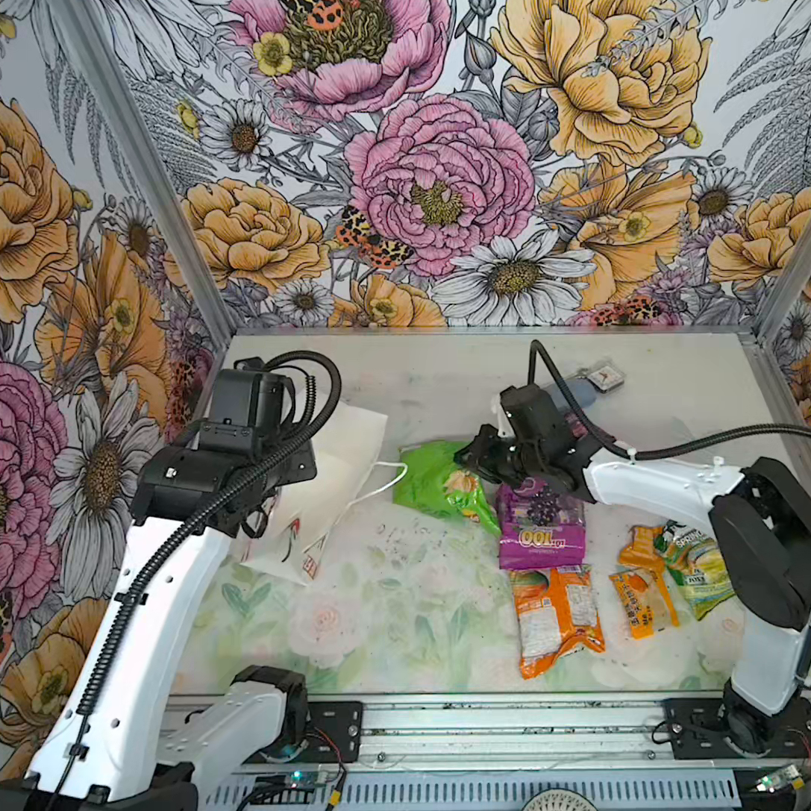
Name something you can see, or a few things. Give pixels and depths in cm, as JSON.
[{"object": "orange white snack packet", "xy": [558, 613], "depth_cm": 81.5}, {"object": "small orange snack packet", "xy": [643, 592], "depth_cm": 86.2}, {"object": "small white tag card", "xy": [604, 378], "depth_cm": 112.5}]
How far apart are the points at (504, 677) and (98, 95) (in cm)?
103.2
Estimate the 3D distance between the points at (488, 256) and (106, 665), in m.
0.904
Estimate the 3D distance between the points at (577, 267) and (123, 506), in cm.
91.6
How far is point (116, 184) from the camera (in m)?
0.894
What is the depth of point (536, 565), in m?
0.873
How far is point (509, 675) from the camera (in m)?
0.800
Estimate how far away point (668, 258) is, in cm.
113.9
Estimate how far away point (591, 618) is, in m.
0.832
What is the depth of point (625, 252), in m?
1.122
